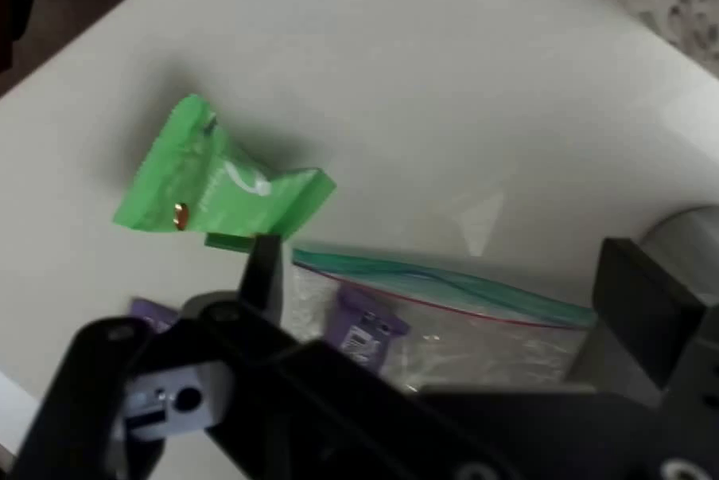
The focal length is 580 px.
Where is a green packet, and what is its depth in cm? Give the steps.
Position in the image: (221, 181)
Opposite edges: (147, 153), (287, 239)
Span in the image = sqrt((287 - 147)^2 + (239 - 153)^2) = 164 px
True span: about 8.7 cm
Distance from the camera = focal length * true span / span in the image = 580 * 8.7 / 164 = 30.8 cm
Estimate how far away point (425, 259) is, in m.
0.352
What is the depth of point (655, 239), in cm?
33.2
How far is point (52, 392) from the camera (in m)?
0.093
